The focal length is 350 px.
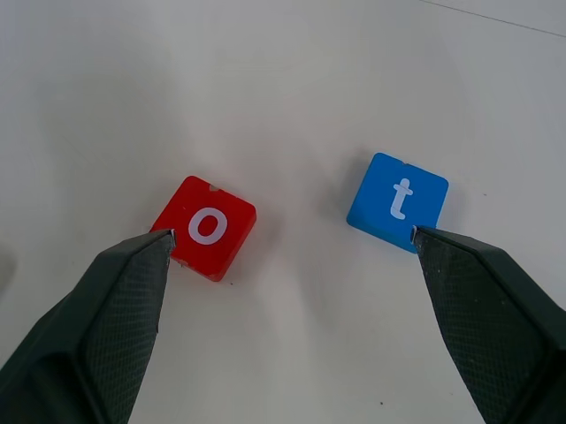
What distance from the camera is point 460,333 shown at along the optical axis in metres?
0.078

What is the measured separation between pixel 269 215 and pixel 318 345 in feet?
0.187

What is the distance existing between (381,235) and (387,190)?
0.019 metres

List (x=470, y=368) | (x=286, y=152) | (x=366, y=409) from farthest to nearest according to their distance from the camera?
(x=286, y=152)
(x=366, y=409)
(x=470, y=368)

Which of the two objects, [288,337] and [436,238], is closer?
[436,238]

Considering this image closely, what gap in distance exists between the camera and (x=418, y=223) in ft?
0.452

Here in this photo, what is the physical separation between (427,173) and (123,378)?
0.131 metres

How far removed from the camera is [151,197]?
15.7 cm

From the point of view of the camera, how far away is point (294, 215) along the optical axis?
15.2cm

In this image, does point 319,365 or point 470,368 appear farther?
point 319,365

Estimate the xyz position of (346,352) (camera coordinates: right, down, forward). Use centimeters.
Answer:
(2.5, 5.3, 13.0)

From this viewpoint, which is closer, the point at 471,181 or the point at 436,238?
the point at 436,238

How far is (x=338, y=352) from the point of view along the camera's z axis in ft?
0.426

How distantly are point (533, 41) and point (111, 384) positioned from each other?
0.818ft

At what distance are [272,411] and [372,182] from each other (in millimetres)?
96

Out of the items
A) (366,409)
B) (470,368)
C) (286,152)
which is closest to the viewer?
(470,368)

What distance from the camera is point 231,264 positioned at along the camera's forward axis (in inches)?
5.66

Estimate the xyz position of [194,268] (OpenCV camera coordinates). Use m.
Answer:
(-0.031, 0.021, 0.130)

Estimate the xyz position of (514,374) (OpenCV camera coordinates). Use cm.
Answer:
(4.2, 2.9, 6.2)

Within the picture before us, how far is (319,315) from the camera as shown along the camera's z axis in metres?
0.136

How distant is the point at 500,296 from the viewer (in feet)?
0.212

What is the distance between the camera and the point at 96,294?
0.063m

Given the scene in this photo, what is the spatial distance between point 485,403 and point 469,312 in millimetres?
18
